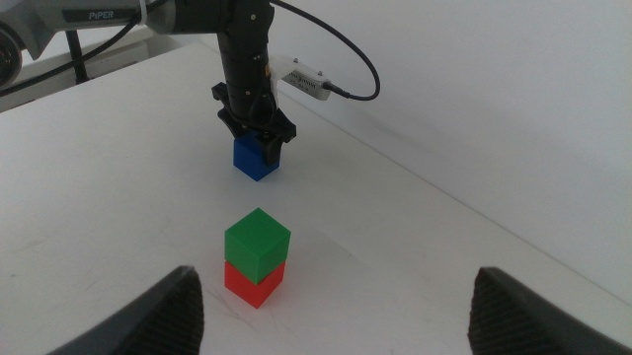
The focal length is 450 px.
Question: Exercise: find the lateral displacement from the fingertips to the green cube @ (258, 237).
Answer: About 2.7 inches left.

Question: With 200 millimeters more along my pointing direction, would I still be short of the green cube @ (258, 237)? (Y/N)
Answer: Y

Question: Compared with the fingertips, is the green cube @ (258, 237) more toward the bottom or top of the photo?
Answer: The green cube @ (258, 237) is nearer the top of the photo than the fingertips.

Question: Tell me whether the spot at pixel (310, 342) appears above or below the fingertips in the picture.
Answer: The spot at pixel (310, 342) appears below the fingertips in the picture.

